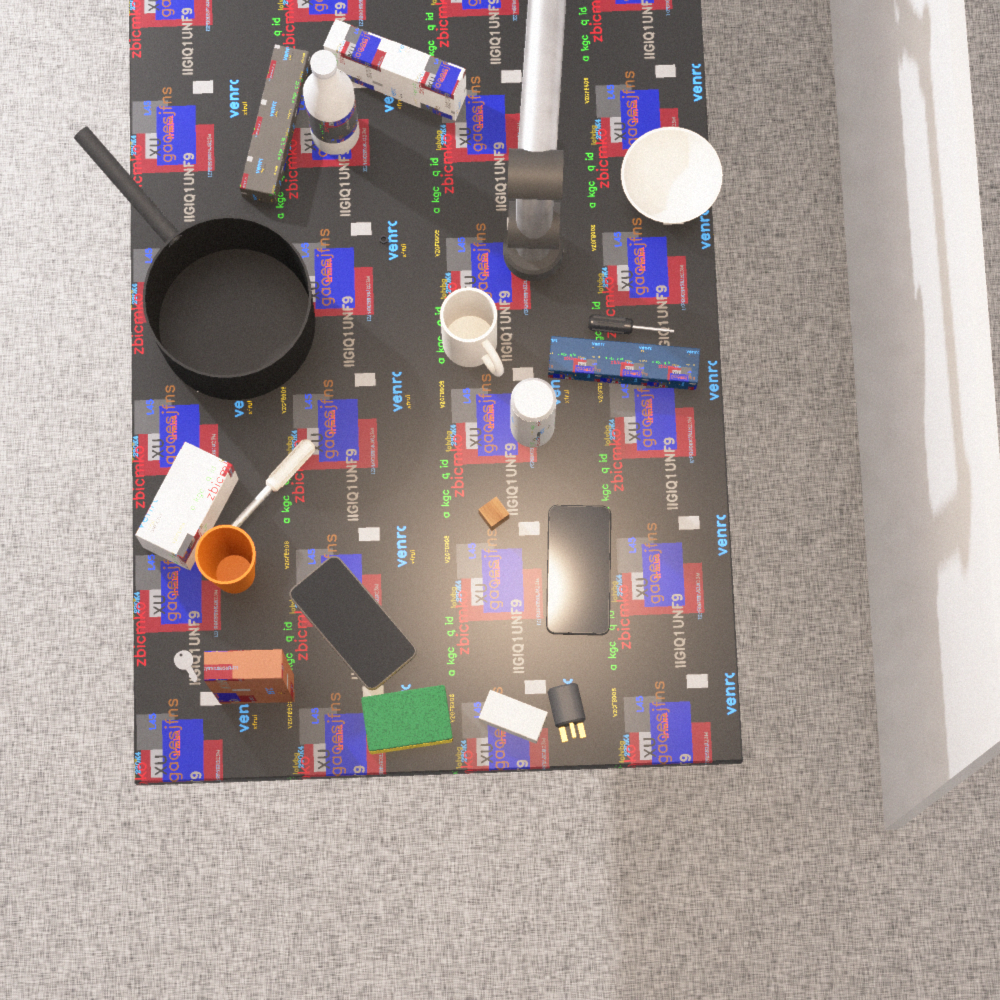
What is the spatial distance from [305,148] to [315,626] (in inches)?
23.75

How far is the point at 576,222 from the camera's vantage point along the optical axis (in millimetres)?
3413

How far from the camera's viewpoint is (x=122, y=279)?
4.216 metres

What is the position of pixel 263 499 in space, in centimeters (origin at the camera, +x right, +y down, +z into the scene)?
(-28.4, -0.1, 332.5)

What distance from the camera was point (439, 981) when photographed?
13.068ft

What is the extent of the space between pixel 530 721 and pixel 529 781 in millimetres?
811

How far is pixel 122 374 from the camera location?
418.3 centimetres

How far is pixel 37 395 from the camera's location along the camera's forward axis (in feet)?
13.700

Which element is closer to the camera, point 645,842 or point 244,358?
point 244,358

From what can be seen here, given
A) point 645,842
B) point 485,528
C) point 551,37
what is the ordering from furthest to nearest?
1. point 645,842
2. point 485,528
3. point 551,37

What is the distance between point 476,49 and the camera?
346.3 cm

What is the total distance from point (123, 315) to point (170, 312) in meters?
0.837

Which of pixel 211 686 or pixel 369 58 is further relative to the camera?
pixel 369 58

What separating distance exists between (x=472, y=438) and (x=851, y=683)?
973mm

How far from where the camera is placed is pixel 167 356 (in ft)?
10.729

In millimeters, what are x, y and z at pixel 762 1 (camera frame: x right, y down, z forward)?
(409, -776, 4313)

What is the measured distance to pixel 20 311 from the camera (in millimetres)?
4205
